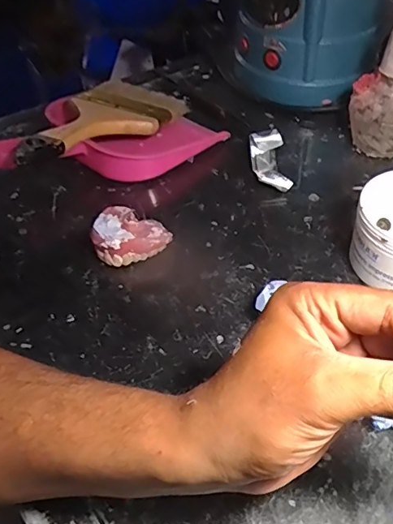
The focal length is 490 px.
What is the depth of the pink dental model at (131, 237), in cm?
41.8
